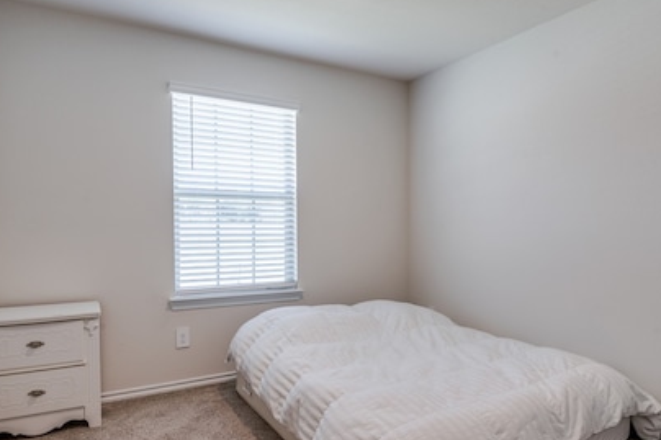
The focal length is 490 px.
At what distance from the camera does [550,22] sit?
2.78 meters

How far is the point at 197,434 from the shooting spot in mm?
2630

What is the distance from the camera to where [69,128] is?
314 centimetres

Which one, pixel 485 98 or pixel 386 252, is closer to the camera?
pixel 485 98

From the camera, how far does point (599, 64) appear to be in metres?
2.49

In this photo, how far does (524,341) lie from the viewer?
9.58ft

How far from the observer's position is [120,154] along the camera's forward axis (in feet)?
10.6

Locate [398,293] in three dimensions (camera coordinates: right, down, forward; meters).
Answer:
(0.60, 0.63, 4.09)

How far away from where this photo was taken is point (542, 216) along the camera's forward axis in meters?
2.82

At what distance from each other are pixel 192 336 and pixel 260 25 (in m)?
2.03

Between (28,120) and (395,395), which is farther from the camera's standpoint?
(28,120)

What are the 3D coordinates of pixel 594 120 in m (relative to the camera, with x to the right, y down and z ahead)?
(1.46, -0.55, 2.51)

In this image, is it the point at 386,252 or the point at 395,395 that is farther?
the point at 386,252

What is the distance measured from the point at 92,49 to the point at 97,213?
37.9 inches

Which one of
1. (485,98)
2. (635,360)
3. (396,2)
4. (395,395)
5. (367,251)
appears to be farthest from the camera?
(367,251)

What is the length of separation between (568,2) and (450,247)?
5.96 feet

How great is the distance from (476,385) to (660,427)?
104 cm

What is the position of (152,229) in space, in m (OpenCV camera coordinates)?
(-1.09, 0.07, 3.30)

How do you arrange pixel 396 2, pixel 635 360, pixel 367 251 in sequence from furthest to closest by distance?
pixel 367 251
pixel 396 2
pixel 635 360

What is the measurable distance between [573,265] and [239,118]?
2.40 metres

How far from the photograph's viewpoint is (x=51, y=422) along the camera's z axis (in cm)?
271

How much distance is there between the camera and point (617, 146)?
238cm

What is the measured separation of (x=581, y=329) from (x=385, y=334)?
3.71 feet
